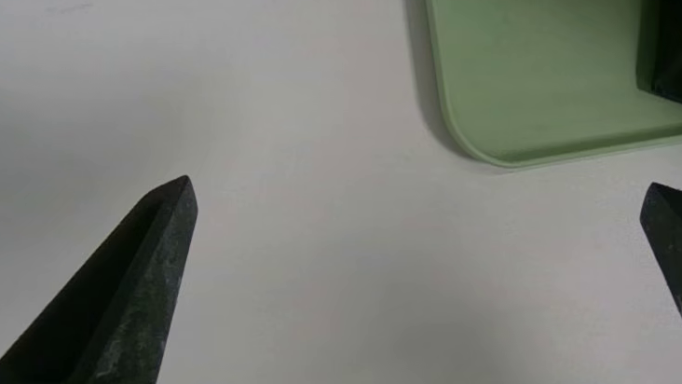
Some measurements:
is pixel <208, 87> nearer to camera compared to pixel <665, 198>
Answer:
No
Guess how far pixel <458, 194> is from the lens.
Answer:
0.285 metres
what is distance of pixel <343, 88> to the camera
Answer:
0.273 metres
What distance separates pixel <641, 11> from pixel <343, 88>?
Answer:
0.162 metres
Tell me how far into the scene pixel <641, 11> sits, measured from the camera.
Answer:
0.303 metres
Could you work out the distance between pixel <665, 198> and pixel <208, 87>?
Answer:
0.195 metres
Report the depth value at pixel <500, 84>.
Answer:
0.287 metres
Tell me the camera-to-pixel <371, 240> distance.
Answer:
0.276 metres
